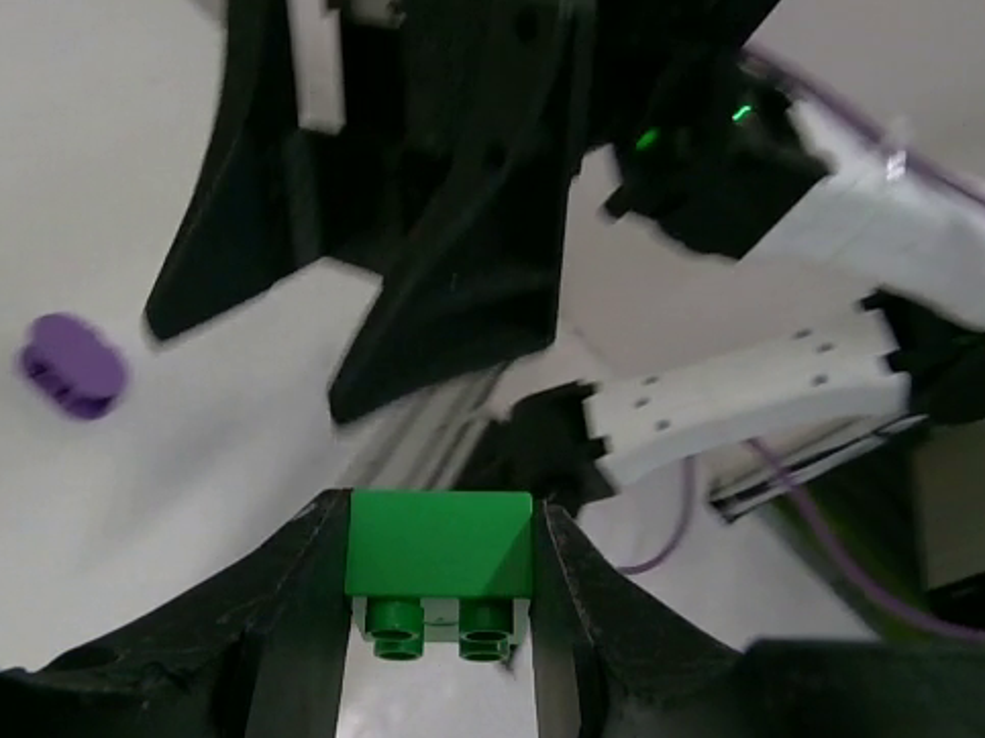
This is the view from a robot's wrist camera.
To bring the camera into contact with one of the purple lego at pixel [68, 359] or the green lego at pixel [439, 561], which needs less travel?
Answer: The green lego.
Would a coin placed midway between the purple lego at pixel [68, 359] and the green lego at pixel [439, 561] be on the right of the green lego at pixel [439, 561] in the photo?
Answer: No.
Which side of the purple lego at pixel [68, 359] is the green lego at pixel [439, 561] on, left or right?
Answer: Right.
If someone wrongly assumed the purple lego at pixel [68, 359] and the green lego at pixel [439, 561] were equally far from the camera, would they overestimate or underestimate how big the green lego at pixel [439, 561] is compared with the purple lego at pixel [68, 359]?
Answer: Overestimate.
